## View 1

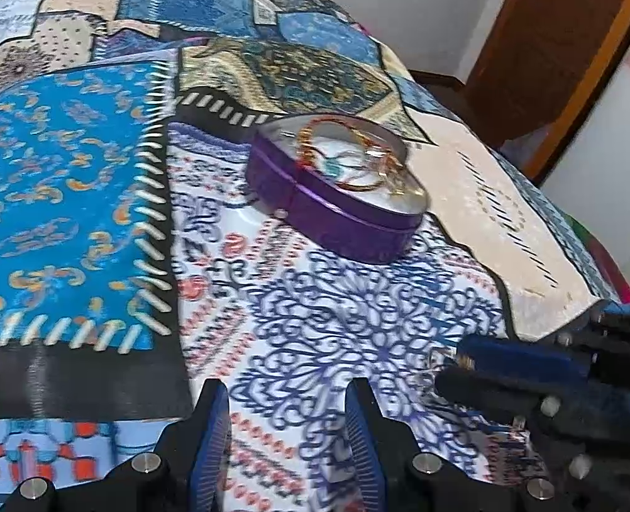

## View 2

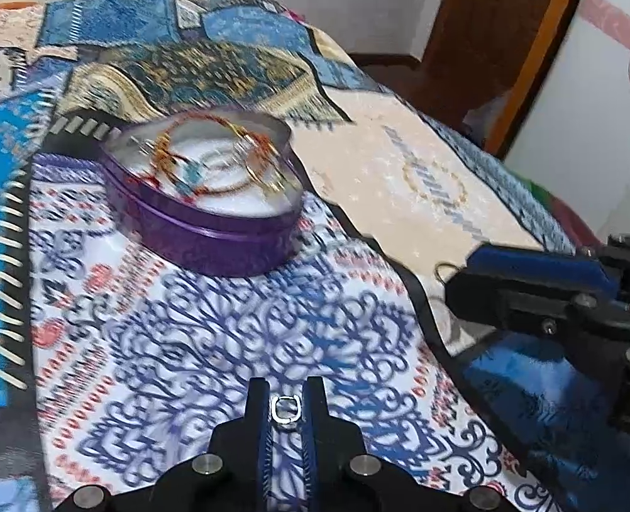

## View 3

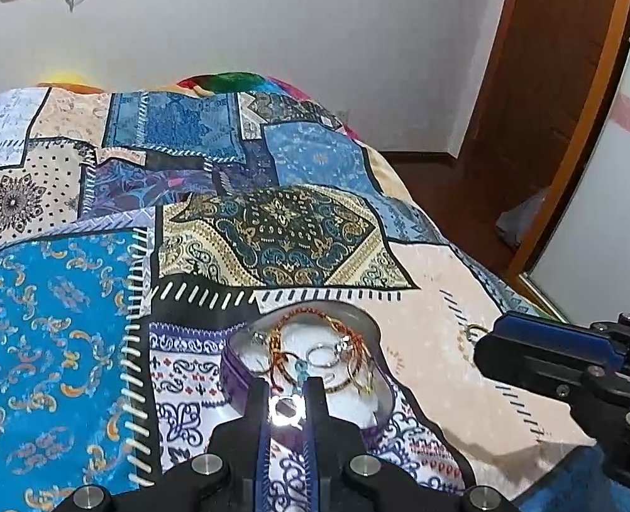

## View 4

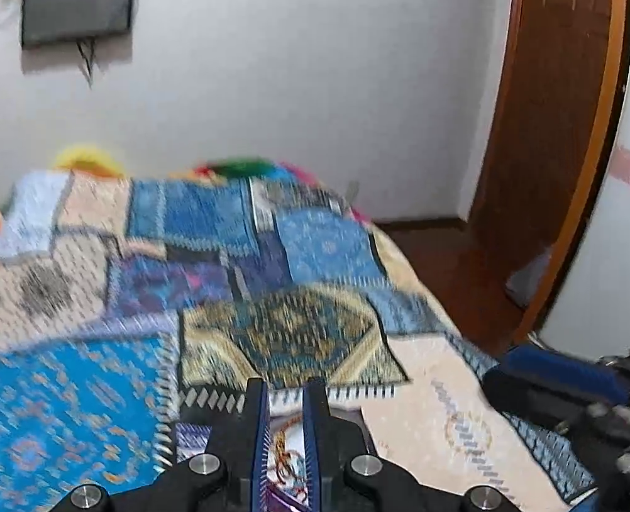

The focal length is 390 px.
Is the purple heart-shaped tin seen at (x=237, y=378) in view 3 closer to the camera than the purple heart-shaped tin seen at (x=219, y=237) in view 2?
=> No.
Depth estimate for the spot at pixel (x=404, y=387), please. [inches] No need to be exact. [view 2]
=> 5 in.
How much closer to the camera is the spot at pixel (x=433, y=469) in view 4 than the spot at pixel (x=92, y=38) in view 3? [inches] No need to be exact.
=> 29 in.
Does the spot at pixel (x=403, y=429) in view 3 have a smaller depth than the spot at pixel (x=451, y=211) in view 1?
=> Yes.
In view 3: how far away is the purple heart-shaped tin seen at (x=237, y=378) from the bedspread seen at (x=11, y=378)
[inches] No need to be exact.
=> 6 in.
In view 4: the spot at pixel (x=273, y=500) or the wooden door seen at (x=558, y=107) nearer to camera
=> The spot at pixel (x=273, y=500).
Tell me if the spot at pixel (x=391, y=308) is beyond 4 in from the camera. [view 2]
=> Yes.
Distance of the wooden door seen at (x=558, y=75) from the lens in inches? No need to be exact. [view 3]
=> 57 in.
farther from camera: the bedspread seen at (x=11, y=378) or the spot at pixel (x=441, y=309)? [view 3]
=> The spot at pixel (x=441, y=309).
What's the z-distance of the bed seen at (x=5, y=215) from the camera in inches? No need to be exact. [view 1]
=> 6 in.
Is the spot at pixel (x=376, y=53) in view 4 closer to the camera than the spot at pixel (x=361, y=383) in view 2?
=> No.
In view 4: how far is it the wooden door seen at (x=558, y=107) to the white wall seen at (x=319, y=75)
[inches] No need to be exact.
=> 47 in.
